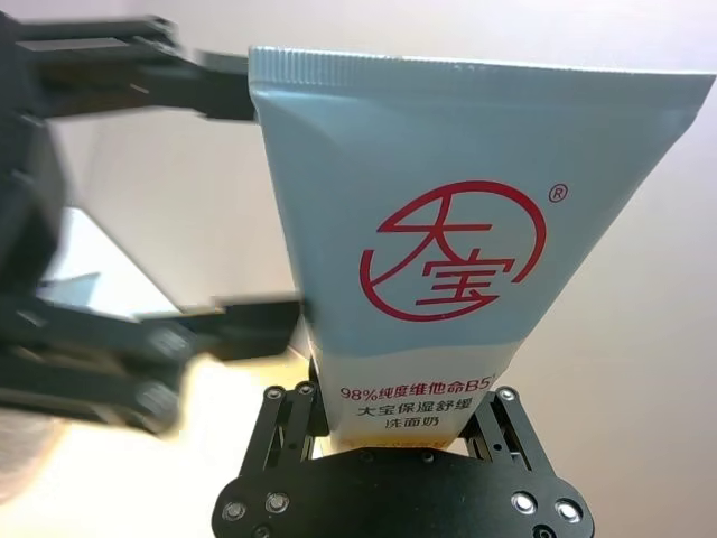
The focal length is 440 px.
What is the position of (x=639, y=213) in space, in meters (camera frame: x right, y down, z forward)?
(0.192, -0.038, 0.301)

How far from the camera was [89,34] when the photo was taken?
0.113 metres

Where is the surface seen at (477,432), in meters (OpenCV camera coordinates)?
(0.037, 0.052, 0.139)

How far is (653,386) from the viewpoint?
306 mm

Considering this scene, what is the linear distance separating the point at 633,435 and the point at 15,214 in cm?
37.4

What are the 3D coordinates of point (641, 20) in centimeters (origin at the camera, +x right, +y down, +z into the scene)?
(18.7, -16.6, 29.1)

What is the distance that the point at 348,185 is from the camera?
0.077m

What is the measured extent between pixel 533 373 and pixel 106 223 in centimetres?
63.5

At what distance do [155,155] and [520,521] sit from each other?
2.012ft

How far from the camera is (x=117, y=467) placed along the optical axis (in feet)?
1.186

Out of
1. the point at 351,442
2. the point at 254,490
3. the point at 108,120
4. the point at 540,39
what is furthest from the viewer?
the point at 108,120

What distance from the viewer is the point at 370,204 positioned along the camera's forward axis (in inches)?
3.16

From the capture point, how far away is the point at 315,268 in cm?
9.1

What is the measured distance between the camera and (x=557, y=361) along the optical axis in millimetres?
338

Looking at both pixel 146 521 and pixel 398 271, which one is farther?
pixel 146 521

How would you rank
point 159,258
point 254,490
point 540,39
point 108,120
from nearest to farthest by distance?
point 254,490 < point 540,39 < point 159,258 < point 108,120

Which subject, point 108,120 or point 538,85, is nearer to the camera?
point 538,85

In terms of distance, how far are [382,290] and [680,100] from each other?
0.063 m

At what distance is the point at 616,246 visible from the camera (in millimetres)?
310

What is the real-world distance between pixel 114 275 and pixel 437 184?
2.021 feet

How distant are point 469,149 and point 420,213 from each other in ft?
0.048

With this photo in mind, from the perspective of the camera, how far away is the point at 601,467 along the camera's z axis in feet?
1.078

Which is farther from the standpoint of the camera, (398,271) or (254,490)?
(254,490)
